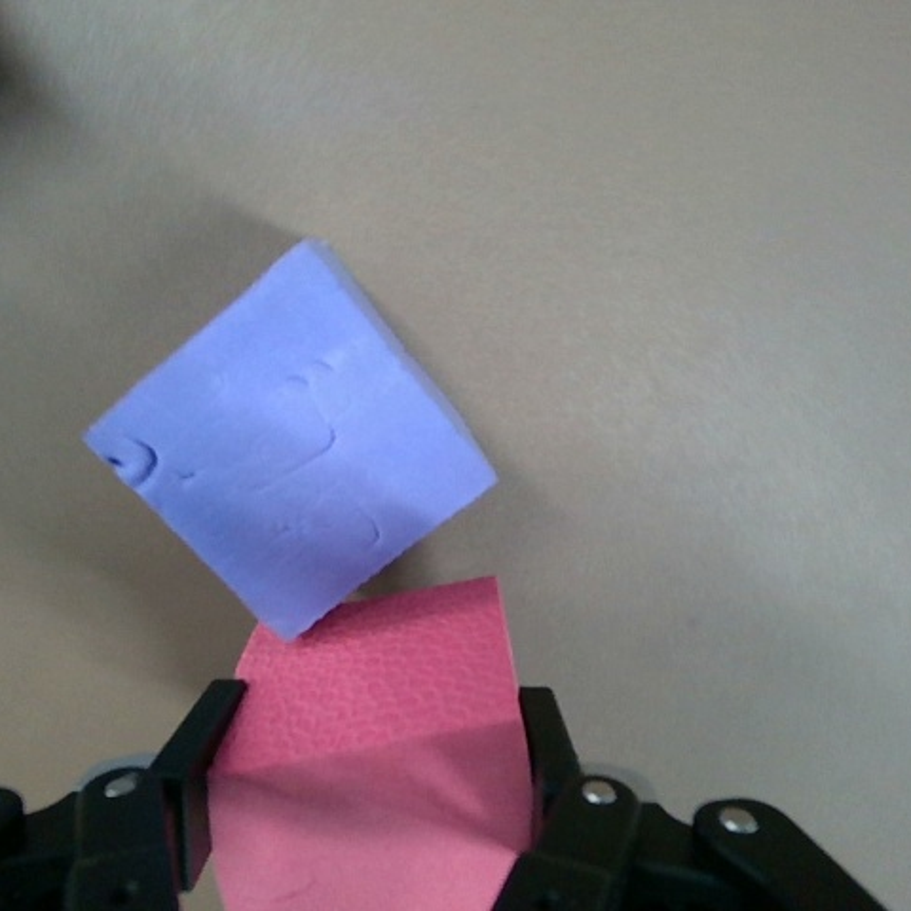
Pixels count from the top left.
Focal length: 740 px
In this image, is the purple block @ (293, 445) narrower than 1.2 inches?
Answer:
no
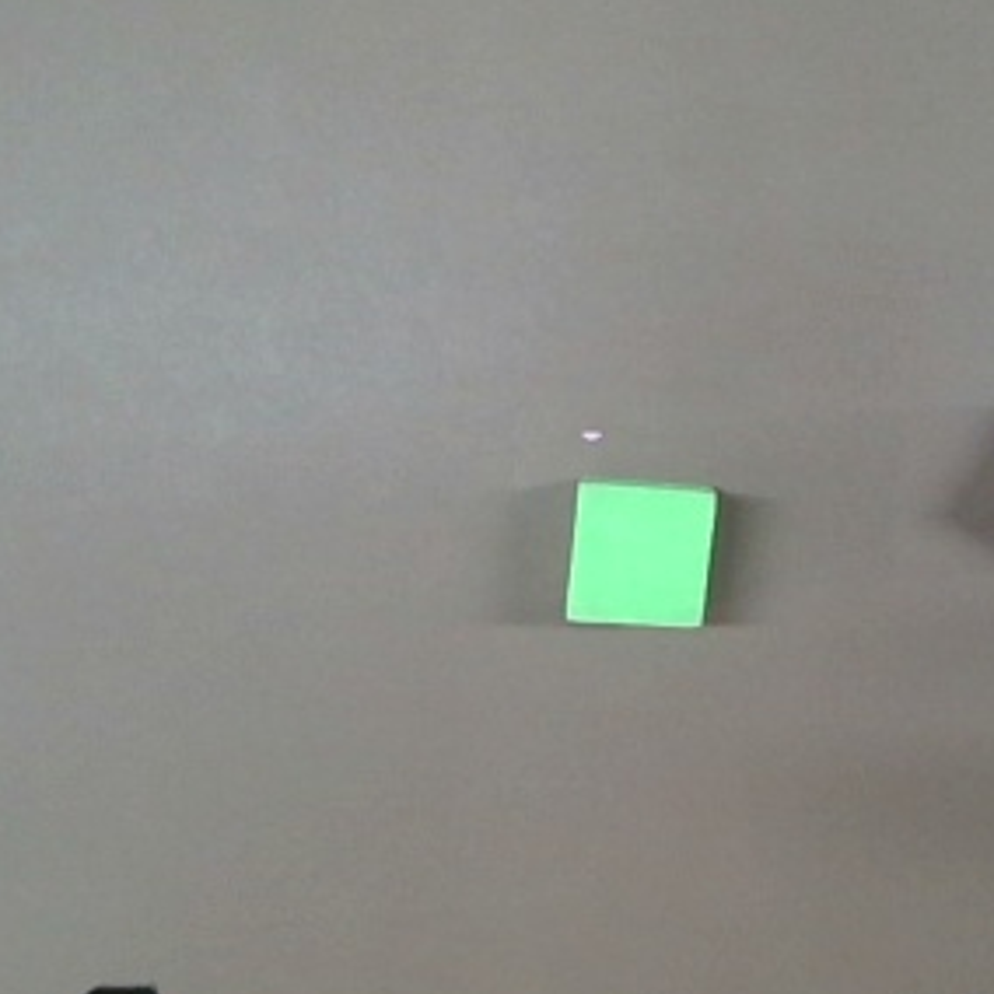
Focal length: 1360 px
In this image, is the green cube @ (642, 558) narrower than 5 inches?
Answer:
yes
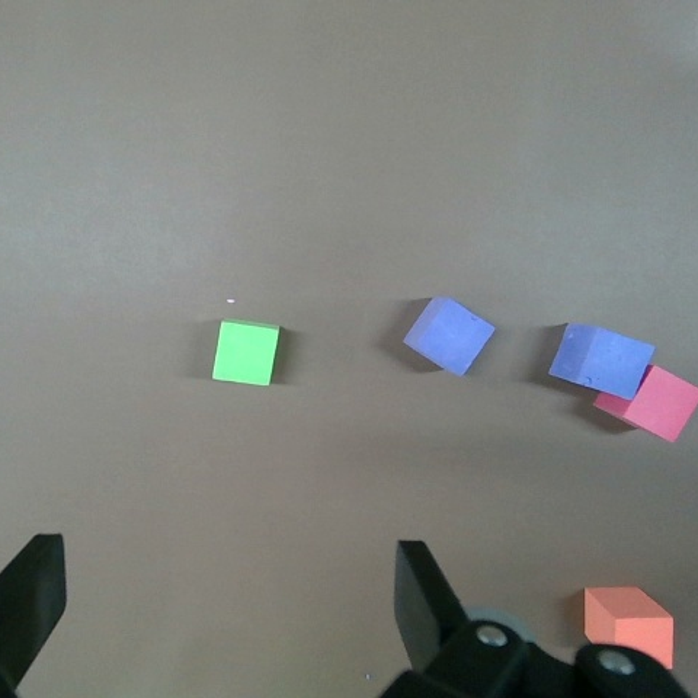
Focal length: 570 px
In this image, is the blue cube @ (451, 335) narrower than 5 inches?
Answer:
yes
